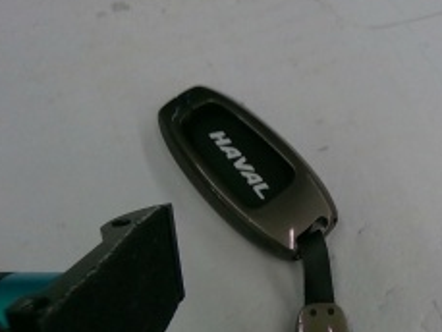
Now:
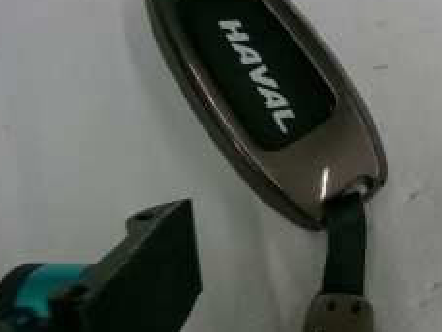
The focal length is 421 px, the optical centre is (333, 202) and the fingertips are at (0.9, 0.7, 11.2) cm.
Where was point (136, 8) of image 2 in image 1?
[150, 133]
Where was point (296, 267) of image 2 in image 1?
[283, 292]
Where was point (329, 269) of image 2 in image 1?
[307, 287]
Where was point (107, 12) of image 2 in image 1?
[130, 138]
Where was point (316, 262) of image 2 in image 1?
[296, 286]
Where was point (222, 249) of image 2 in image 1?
[228, 288]
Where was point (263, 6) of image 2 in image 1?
[238, 120]
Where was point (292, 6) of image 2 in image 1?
[257, 117]
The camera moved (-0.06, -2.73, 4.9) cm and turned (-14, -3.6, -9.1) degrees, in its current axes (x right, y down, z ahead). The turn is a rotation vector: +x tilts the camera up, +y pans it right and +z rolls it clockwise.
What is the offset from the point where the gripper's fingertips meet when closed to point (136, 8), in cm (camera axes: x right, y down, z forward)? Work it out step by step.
Same point in image 1: (150, 133)
Lens distortion: small
Without the rotation = (150, 133) rotated by (14, 3.6, 9.1) degrees = (189, -4)
Parallax in x = 189 - 136 = 53 px
Pixels from centre = 189 - 333 = -144 px
Depth = (focal length * move right - pixels from centre * move ahead) / parallax = (421 * (-0.06) - (-144) * 4.9) / 53 = (-25.26 - (-705.6)) / 53 = 680.34 / 53 = 12.8 cm
Right of the camera = (x - centre x) * depth / focal length = (136 - 333) * 12.8 / 421 = -6.0 cm
Down from the camera = (y - centre y) * depth / focal length = (8 - 202) * 12.8 / 421 = -5.9 cm
Offset = (right, down, depth) - fingertips = (-6.0, -5.9, 12.8) - (0.9, 0.7, 11.2) = (-6.9, -6.6, 1.6) cm
Would the fingertips close on that exact spot? no
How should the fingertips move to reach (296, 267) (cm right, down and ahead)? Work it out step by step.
Same point in image 1: (283, 292)
Lens distortion: small
Without the rotation = (283, 292) rotated by (14, 3.6, 9.1) degrees = (305, 181)
Parallax in y = 181 - 267 = -86 px
Pixels from centre = 181 - 202 = -21 px
Depth = (focal length * move down - pixels from centre * move ahead) / parallax = (421 * (-2.73) - (-21) * 4.9) / (-86) = (-1149.33 - (-102.9)) / (-86) = -1046.43 / (-86) = 12.2 cm
Right of the camera = (x - centre x) * depth / focal length = (296 - 333) * 12.2 / 421 = -1.1 cm
Down from the camera = (y - centre y) * depth / focal length = (267 - 202) * 12.2 / 421 = 1.9 cm
Offset = (right, down, depth) - fingertips = (-1.1, 1.9, 12.2) - (0.9, 0.7, 11.2) = (-2.0, 1.2, 1.0) cm
Would the fingertips close on that exact spot? maybe
